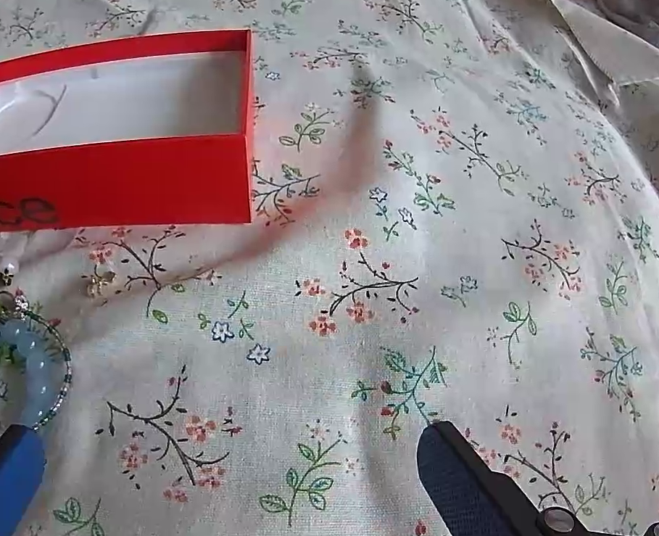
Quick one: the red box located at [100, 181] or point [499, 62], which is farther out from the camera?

point [499, 62]

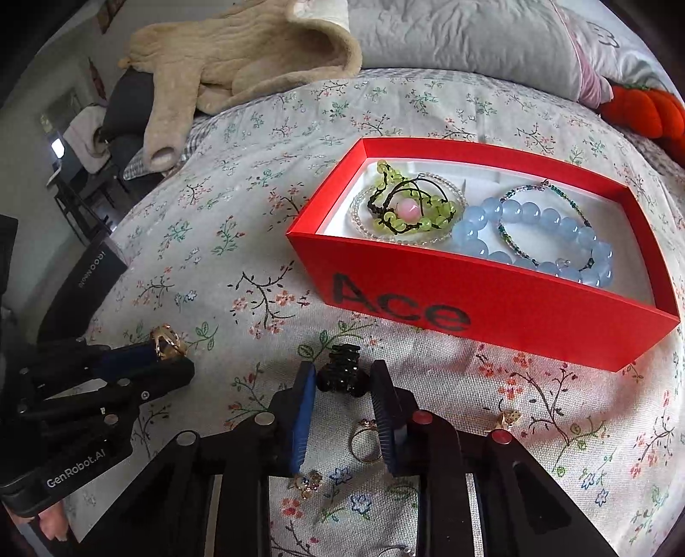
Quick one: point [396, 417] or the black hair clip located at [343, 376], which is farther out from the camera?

black hair clip located at [343, 376]

